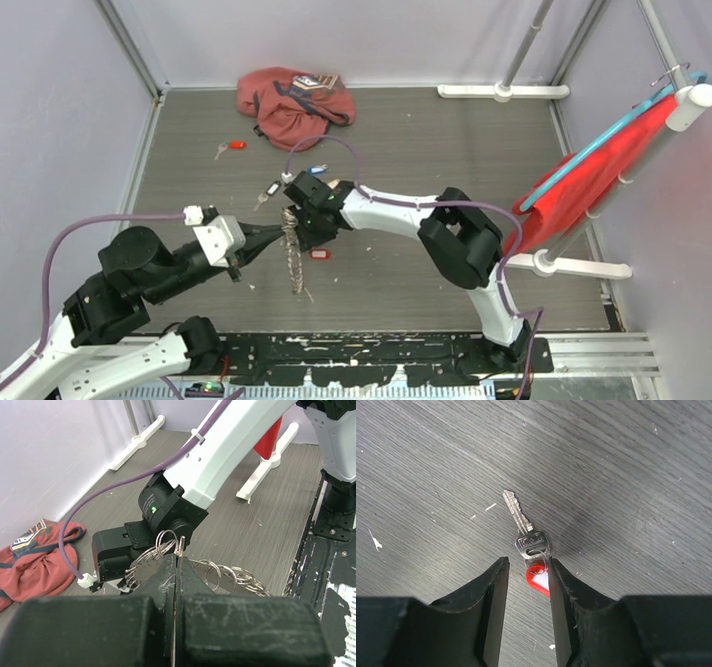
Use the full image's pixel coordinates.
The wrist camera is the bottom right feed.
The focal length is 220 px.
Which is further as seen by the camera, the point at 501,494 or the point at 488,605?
the point at 501,494

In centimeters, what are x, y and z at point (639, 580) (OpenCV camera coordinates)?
(7.4, 3.1, 14.8)

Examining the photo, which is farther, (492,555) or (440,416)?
(492,555)

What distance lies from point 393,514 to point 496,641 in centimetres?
14.1

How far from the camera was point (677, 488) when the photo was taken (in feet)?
0.387

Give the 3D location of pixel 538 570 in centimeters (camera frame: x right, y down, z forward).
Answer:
(0.6, 2.5, 16.1)

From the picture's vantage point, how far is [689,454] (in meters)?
0.110

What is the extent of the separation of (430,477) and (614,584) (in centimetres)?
15.1

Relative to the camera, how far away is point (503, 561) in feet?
0.450

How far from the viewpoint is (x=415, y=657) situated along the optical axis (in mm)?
40

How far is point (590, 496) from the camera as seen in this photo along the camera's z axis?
13.2 centimetres

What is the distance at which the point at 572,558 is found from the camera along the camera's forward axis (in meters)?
0.154

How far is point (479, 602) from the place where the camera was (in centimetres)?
7.4

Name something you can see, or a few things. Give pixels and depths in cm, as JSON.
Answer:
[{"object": "red-tagged key", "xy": [532, 545], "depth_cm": 15.5}]

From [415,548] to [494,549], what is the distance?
77 millimetres

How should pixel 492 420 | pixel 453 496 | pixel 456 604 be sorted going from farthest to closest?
pixel 453 496, pixel 492 420, pixel 456 604

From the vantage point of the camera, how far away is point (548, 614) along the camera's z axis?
18.4 centimetres

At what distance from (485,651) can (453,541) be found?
11.3 centimetres
